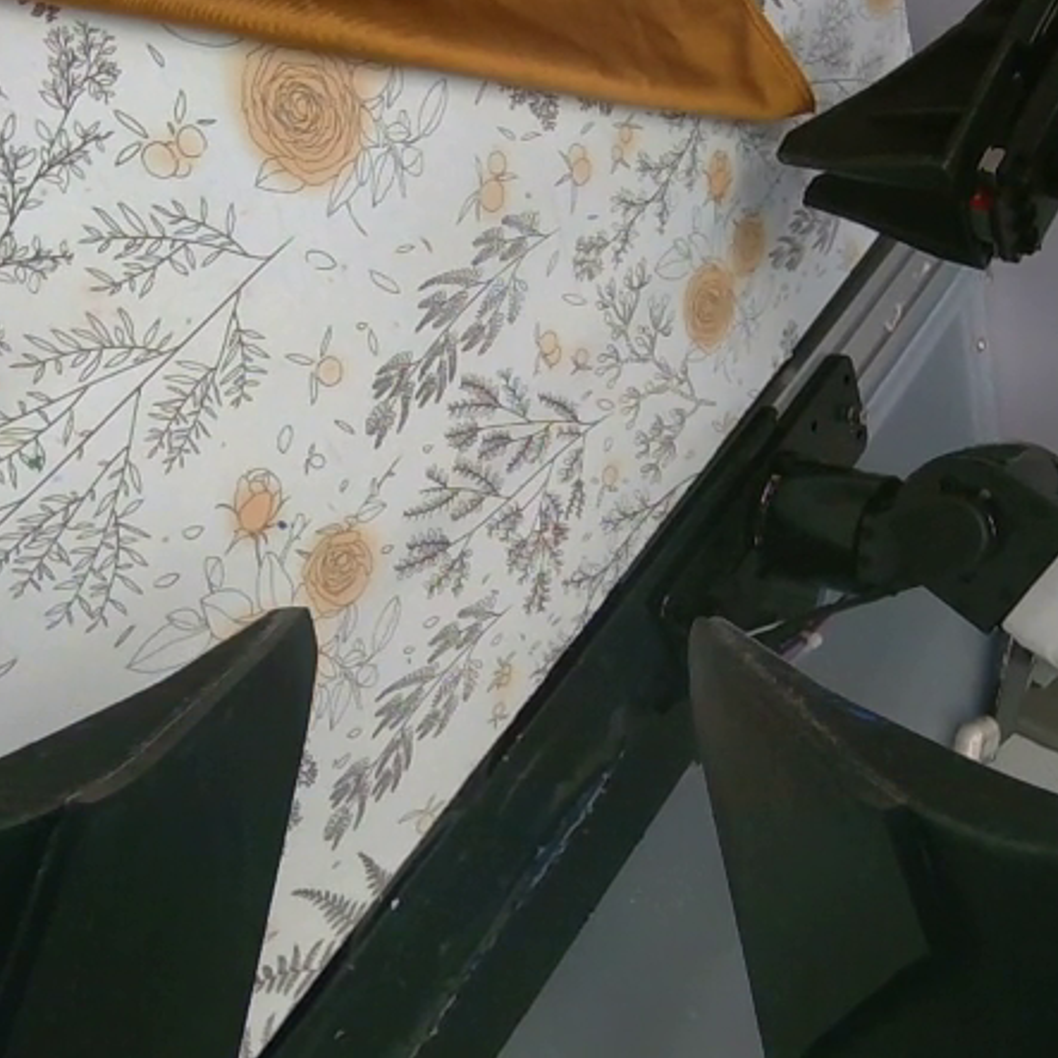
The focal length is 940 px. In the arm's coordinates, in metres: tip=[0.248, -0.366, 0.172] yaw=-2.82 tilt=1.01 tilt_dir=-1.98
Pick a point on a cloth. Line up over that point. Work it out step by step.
Cloth: pixel (612, 20)
Going straight down, the gripper lands at: (103, 511)
Error right in the picture: about 0.198 m
Error up in the picture: about 0.162 m
Picture right, in the arm's axes = (cos(yaw), sin(yaw)) = (cos(-2.82), sin(-2.82)) = (-0.949, -0.316)
Picture up, in the arm's axes = (-sin(yaw), cos(yaw)) = (0.316, -0.949)
Move = error right * picture right + error up * picture up = 0.198 * (-0.949, -0.316) + 0.162 * (0.316, -0.949) = (-0.137, -0.216) m
New position = tip + move = (0.248, -0.366) + (-0.137, -0.216) = (0.111, -0.582) m
Length of the move = sqrt((-0.137)^2 + (-0.216)^2) = 0.256 m
Lined up to begin with (within 0.02 m)? 0.256 >= 0.02, so no
